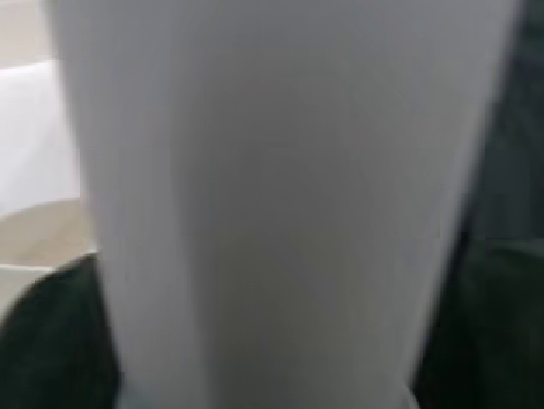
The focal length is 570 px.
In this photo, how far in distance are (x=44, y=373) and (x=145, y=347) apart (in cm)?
1.1

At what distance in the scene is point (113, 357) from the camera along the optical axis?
0.238 feet

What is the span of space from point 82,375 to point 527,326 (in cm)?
5.6

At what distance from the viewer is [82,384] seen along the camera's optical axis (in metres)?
0.066

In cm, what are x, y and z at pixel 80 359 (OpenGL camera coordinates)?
(-2.3, -1.8, -6.7)

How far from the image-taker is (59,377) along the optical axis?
2.50 inches

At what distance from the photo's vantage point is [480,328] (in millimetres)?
77

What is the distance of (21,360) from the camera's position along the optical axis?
0.062 metres

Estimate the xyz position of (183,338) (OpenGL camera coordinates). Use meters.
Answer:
(-0.010, -0.014, -0.061)

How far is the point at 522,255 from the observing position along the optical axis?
80 mm

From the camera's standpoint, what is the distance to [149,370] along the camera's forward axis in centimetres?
6.5

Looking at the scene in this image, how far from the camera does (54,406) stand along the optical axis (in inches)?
2.43

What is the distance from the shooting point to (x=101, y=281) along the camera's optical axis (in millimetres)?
73

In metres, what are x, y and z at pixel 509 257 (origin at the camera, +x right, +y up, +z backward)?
(0.034, -0.008, -0.081)
